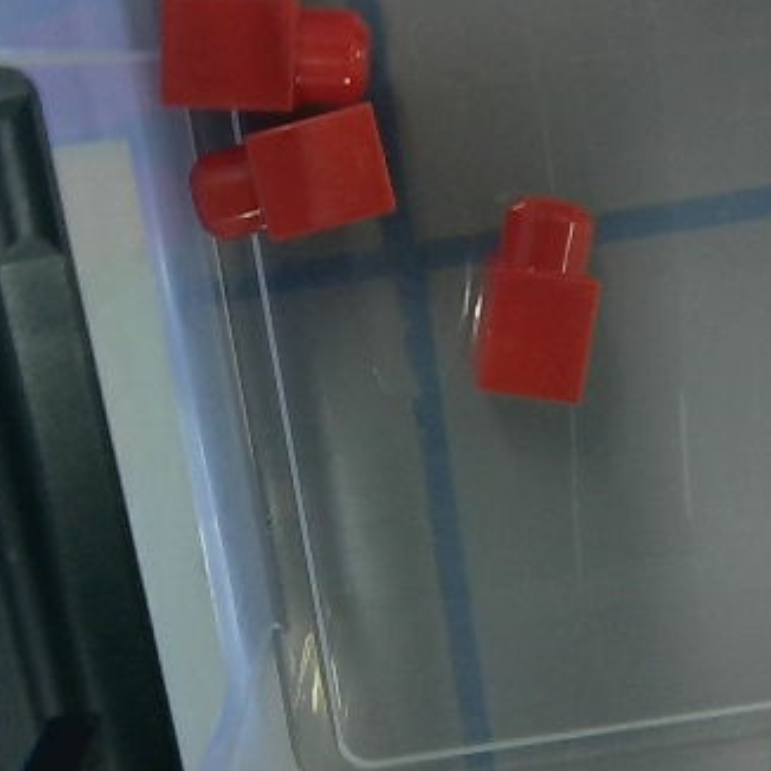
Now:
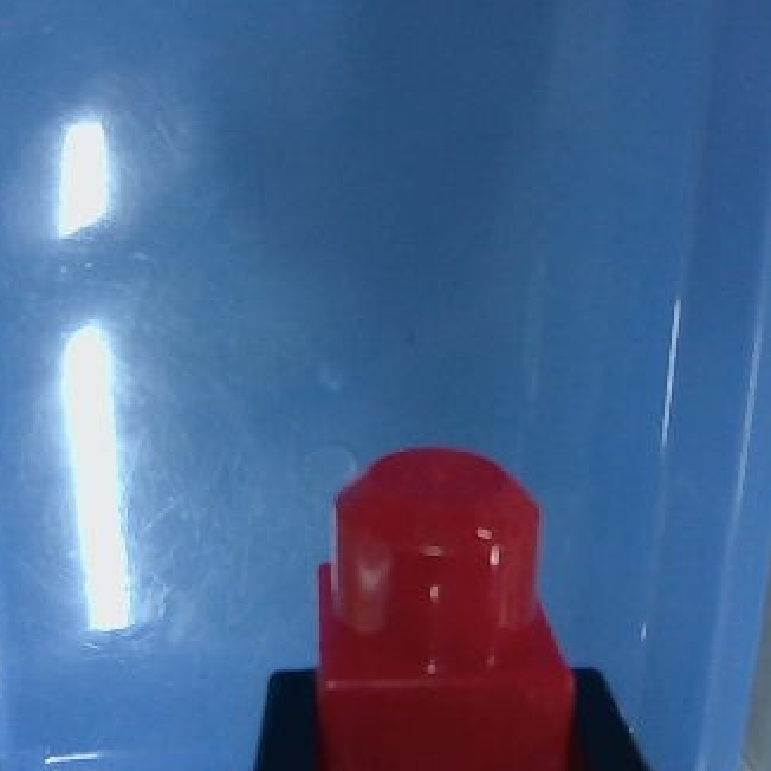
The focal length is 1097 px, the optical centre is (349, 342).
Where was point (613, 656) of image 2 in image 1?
hidden
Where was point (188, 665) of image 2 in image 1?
out of view
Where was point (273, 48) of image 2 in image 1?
out of view
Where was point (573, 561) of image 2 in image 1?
hidden
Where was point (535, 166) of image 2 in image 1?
out of view
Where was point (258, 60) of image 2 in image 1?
out of view
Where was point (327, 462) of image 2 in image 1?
out of view
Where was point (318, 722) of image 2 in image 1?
on the gripper
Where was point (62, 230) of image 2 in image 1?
out of view
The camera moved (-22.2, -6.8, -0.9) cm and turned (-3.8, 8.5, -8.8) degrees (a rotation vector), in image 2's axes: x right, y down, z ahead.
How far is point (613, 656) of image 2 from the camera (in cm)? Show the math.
Same point in image 1: hidden, so can't triangulate
Depth by eye ≈ 36.6 cm
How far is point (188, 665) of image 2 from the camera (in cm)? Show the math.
Same point in image 1: out of view, so can't triangulate
Depth by eye ≈ 35.3 cm
